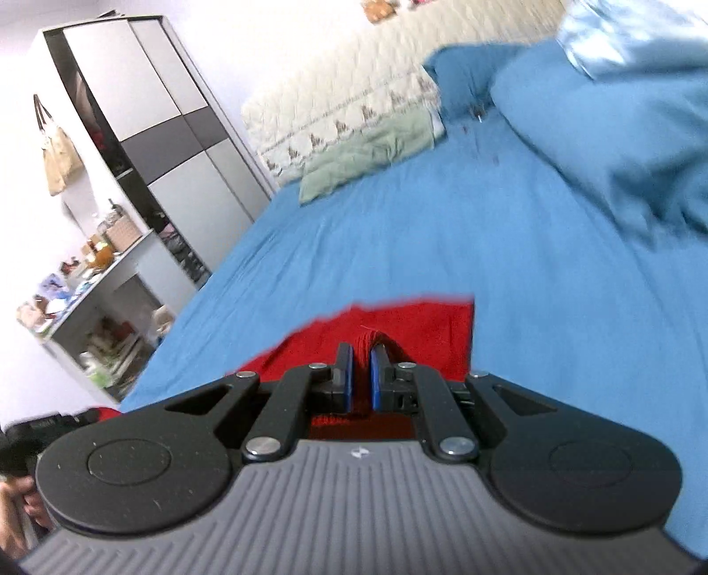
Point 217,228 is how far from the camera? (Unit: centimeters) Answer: Looks like 163.3 centimeters.
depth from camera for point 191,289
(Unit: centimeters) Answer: Depth: 131.2 centimeters.
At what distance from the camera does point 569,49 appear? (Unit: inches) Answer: 17.8 inches from the camera.
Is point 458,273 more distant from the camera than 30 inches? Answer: No.
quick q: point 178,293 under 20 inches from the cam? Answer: No.
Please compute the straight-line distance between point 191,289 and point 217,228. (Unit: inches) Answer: Approximately 17.7 inches.
